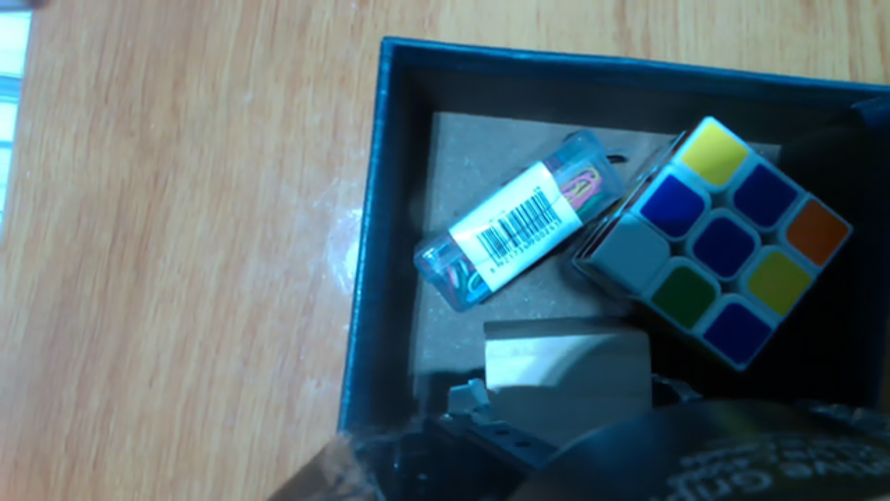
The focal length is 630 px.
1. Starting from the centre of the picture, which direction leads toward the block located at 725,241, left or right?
right
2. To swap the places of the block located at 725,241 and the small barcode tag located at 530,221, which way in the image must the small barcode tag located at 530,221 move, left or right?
right
